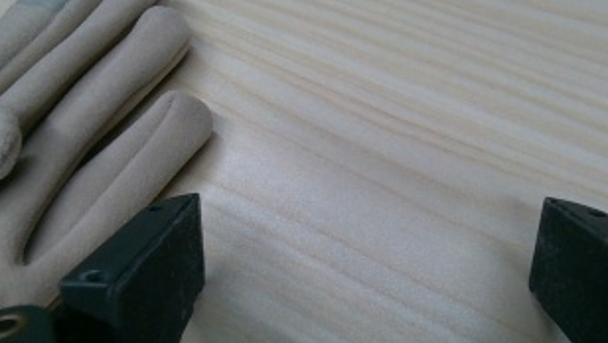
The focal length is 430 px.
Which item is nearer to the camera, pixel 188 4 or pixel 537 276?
pixel 537 276

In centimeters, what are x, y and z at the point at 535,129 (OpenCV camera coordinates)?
(6.8, -1.3, 12.3)

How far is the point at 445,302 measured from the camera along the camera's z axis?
10.0 centimetres

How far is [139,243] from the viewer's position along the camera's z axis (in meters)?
0.07

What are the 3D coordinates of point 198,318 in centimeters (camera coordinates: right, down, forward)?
(-2.5, 3.5, 10.2)

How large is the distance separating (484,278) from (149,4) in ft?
0.42

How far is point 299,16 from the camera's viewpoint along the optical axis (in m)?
0.15

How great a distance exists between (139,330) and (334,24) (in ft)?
0.39

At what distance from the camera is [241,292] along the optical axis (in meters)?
0.10

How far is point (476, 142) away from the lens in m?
0.12

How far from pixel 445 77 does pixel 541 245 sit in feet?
0.23

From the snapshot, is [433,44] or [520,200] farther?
[433,44]

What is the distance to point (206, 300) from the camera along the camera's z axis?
104 millimetres

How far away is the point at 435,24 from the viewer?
0.484ft

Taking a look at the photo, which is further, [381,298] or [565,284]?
[381,298]

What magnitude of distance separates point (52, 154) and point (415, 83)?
0.10 meters

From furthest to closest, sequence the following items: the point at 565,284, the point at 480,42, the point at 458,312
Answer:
the point at 480,42 → the point at 458,312 → the point at 565,284

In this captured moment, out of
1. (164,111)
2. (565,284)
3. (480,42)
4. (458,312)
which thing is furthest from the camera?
(480,42)

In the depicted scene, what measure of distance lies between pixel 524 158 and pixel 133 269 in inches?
4.14

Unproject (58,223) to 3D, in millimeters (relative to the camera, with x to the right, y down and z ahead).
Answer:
(-61, 13, 109)

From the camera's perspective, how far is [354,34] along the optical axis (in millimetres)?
147

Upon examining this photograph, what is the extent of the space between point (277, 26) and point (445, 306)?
106 millimetres

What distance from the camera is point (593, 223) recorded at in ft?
0.24
